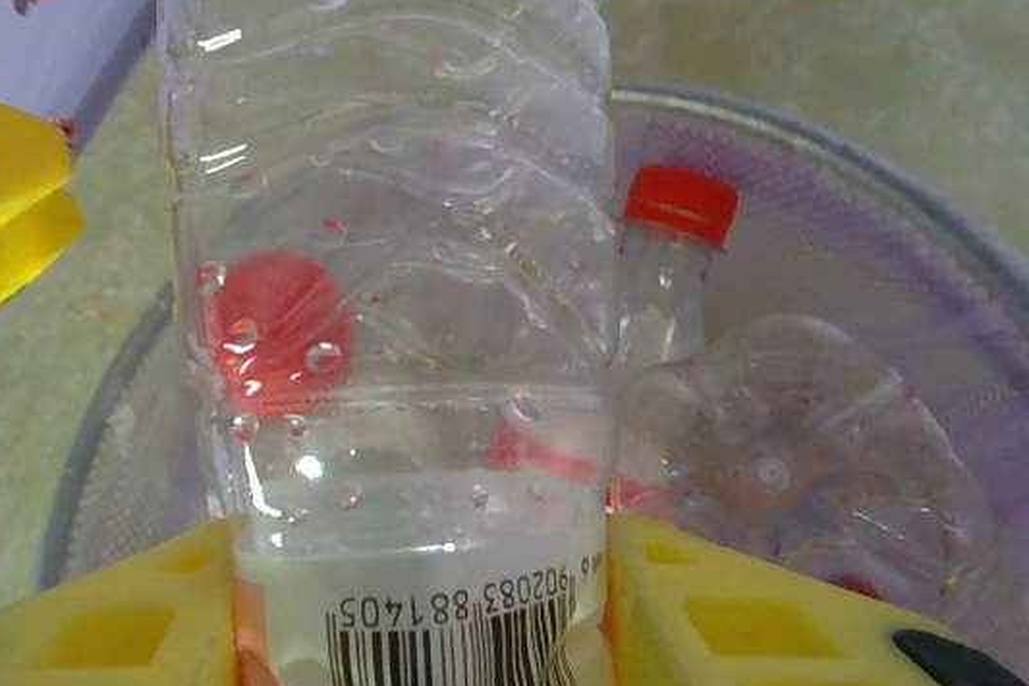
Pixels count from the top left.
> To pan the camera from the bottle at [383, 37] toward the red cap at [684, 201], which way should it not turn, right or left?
left
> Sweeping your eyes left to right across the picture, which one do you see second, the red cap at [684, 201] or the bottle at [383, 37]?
the red cap
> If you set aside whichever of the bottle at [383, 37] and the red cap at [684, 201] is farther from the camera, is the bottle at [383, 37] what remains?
yes
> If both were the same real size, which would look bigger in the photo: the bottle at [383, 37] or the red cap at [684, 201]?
the bottle
